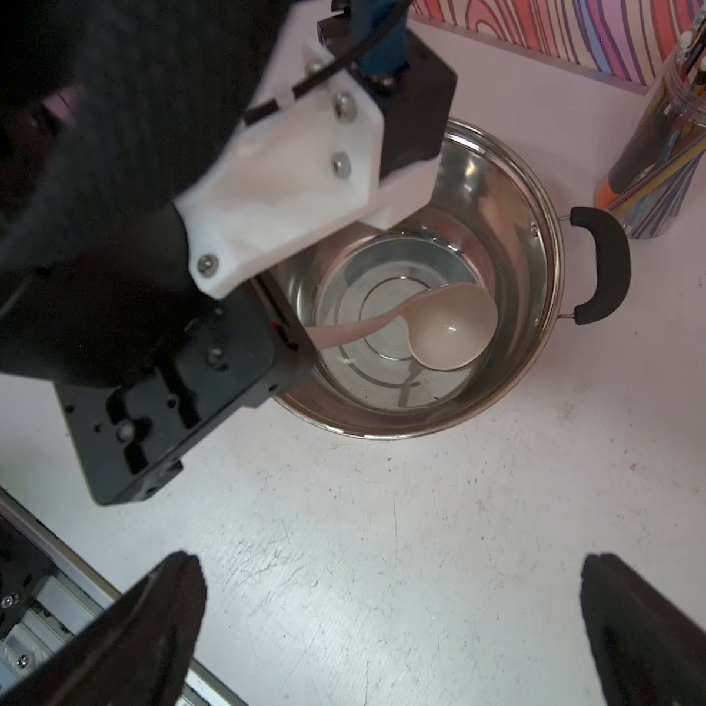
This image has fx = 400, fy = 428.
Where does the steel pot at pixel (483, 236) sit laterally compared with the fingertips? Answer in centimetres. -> 7.9 cm to the right
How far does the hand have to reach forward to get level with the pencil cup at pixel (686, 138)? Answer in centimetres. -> Approximately 28.7 cm
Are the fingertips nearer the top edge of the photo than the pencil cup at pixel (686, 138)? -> No
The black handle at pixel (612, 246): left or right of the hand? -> Right
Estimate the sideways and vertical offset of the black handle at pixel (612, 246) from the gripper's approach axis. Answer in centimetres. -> 15.2 cm to the right / 2.5 cm up
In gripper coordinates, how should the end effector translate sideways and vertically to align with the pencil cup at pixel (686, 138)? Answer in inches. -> 8.8 in to the right / 3.5 in up
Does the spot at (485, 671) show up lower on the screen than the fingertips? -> Yes
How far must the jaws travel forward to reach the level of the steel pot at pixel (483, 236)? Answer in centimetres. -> Approximately 32.9 cm
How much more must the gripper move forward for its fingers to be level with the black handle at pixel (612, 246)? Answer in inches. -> Approximately 8.8 in
